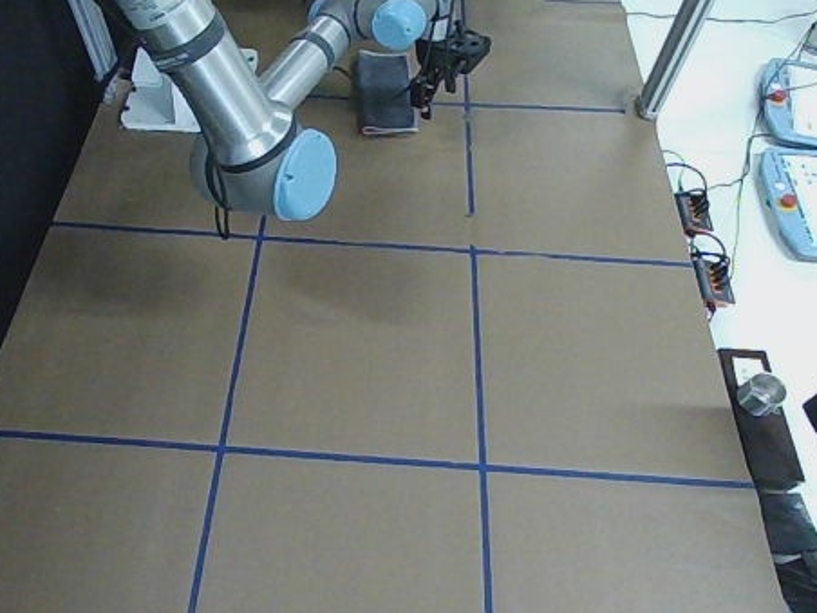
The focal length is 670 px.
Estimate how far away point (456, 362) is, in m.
1.108
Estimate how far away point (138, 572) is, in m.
0.921
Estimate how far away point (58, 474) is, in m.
1.000
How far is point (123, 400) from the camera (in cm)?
106.3
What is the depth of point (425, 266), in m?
1.214
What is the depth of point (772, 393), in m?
1.087
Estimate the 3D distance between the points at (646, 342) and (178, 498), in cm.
79.5
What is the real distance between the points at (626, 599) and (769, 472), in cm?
33.8
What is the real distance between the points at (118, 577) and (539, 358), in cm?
71.5
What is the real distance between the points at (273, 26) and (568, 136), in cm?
74.1
